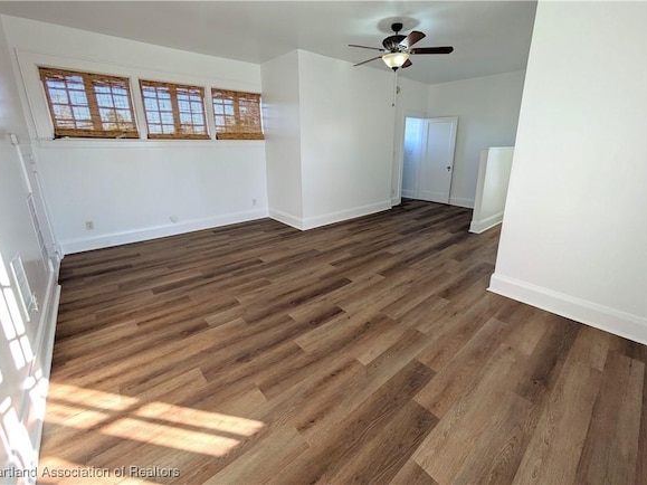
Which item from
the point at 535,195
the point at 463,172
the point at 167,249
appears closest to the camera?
the point at 535,195

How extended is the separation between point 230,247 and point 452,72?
16.9 feet

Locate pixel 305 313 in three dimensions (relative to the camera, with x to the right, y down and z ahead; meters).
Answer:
(-0.16, 0.64, 2.64)

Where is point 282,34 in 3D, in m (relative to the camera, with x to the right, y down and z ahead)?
(-0.51, -2.60, 3.67)

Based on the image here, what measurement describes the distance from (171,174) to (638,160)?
528cm

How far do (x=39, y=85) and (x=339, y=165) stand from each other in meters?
4.02

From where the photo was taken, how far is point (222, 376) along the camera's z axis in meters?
1.96

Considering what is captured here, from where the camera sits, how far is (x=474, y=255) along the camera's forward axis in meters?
3.89

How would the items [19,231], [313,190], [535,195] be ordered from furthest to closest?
[313,190] > [535,195] > [19,231]

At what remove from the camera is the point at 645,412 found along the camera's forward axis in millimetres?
1619

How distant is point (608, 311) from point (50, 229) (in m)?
5.88

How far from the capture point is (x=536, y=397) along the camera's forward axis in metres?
1.74

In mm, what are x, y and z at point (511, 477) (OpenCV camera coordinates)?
(869, 1086, 1330)

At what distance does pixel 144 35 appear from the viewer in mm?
3747

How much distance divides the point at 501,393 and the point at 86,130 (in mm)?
5208

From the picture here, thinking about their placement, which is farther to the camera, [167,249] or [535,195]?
[167,249]

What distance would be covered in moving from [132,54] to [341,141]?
317cm

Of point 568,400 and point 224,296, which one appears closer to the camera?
point 568,400

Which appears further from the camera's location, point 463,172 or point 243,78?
point 463,172

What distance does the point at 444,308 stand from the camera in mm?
2669

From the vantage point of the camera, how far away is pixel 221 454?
4.82ft

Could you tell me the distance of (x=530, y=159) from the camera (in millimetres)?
2524

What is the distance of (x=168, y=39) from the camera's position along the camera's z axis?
390 cm
